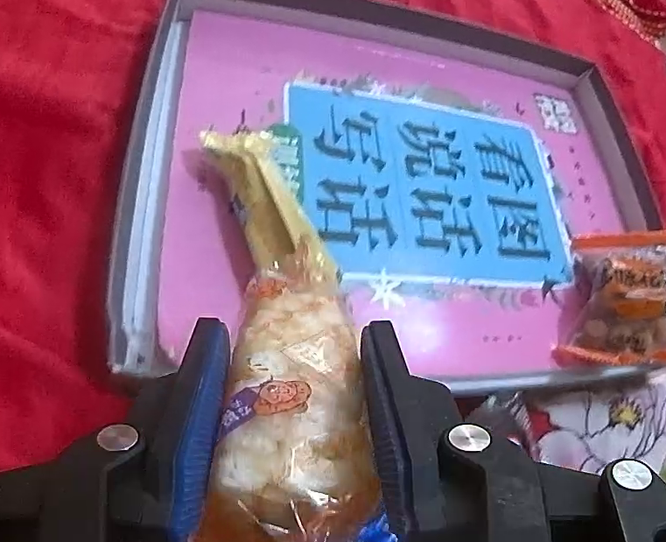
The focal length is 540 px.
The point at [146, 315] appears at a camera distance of 20.7 centimetres.
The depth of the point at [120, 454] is 7.4 centimetres.
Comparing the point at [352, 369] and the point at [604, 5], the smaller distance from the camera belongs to the point at [352, 369].
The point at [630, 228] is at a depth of 31.6 centimetres.
